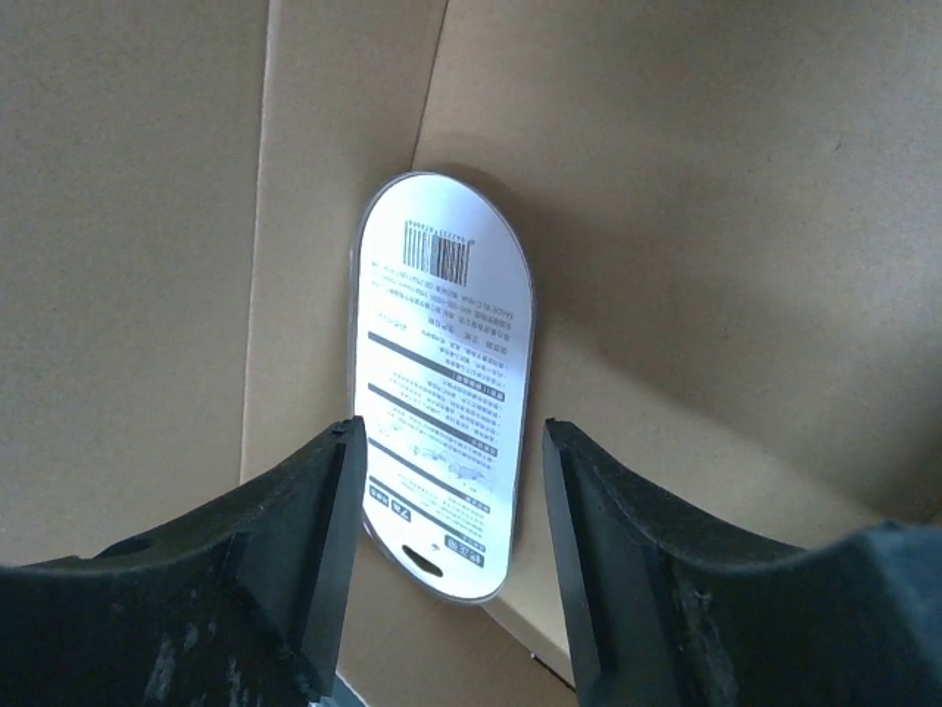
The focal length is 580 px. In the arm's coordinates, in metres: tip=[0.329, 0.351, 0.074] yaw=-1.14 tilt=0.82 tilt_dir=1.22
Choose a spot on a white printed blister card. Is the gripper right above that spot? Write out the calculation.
White printed blister card: at (443, 383)
Going straight down, the gripper lands at: (528, 390)
Offset right in the image ≈ -0.033 m
Offset up in the image ≈ -0.005 m
Image right, in the arm's axes = (cos(yaw), sin(yaw)) = (cos(-1.14), sin(-1.14)) = (0.418, -0.909)
Image up, in the arm's axes = (-sin(yaw), cos(yaw)) = (0.909, 0.418)
Move = offset right × image right + offset up × image up = -0.033 × (0.418, -0.909) + (-0.005) × (0.909, 0.418) = (-0.018, 0.028) m
Goal = tip + move = (0.329, 0.351) + (-0.018, 0.028) = (0.311, 0.379) m
Distance to move = √((-0.018)² + 0.028²) = 0.033 m
Lined up (within 0.02 m)? 0.033 ≥ 0.02, so no
